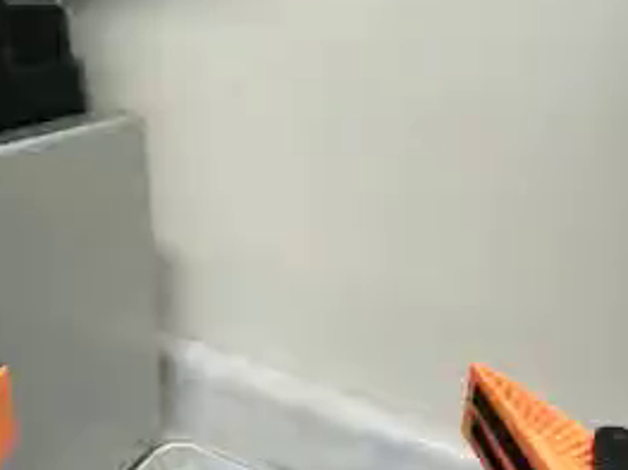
1. Which is the more distant of the point at (220, 361) and the point at (356, 263)?
The point at (220, 361)
2. Which is the more distant of the point at (333, 461) and the point at (524, 187)?
The point at (333, 461)
3. Which is the more distant of the point at (536, 122) and the point at (235, 373)?
The point at (235, 373)
